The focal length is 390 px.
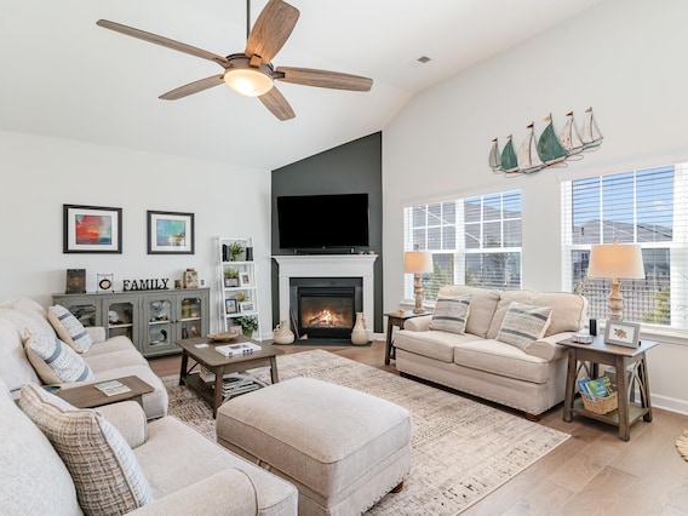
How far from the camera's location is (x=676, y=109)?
3.06 meters

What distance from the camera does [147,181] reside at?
5.29 metres

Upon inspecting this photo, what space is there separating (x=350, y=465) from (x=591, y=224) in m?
3.32

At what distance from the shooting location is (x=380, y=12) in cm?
341

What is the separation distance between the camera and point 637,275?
2.78 m

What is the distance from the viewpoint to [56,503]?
93 centimetres

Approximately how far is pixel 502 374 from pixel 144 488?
2717 millimetres

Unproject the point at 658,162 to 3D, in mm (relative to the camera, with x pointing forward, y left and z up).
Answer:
(3163, -2652, 802)

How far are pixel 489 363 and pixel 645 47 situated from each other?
3016mm

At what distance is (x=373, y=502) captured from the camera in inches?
73.3

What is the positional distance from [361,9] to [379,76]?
141 cm

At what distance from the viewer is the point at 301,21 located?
11.4ft

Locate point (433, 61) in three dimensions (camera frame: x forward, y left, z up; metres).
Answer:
(4.42, -1.03, 2.26)

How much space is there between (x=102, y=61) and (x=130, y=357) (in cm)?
267

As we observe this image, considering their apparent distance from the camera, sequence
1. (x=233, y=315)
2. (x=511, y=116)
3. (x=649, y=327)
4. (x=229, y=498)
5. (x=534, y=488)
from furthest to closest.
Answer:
(x=233, y=315) > (x=511, y=116) > (x=649, y=327) > (x=534, y=488) > (x=229, y=498)

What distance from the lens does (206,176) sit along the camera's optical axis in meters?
5.77

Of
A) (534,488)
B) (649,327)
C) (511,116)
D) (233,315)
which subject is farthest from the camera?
(233,315)

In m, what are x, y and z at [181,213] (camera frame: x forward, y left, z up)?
(5.54, 2.26, 0.62)

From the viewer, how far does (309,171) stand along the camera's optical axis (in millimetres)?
6179

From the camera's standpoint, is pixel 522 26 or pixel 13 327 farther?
pixel 522 26

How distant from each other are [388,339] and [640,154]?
122 inches

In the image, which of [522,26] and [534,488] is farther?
[522,26]

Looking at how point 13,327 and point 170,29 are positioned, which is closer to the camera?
point 13,327
